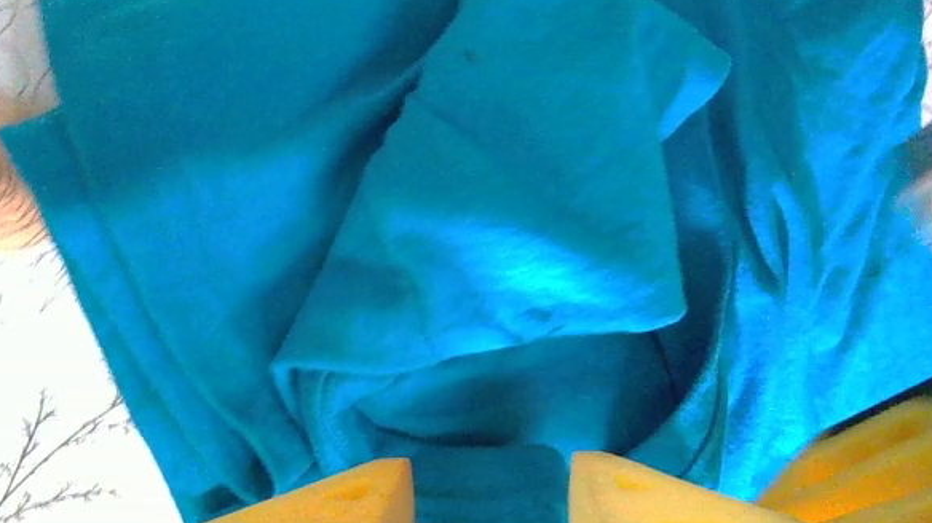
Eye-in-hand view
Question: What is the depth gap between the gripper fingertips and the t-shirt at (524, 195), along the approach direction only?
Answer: 7.2 cm.

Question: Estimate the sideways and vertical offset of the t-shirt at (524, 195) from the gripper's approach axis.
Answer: Right: 0.8 cm, up: 2.0 cm.

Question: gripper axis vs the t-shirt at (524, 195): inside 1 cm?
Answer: No.

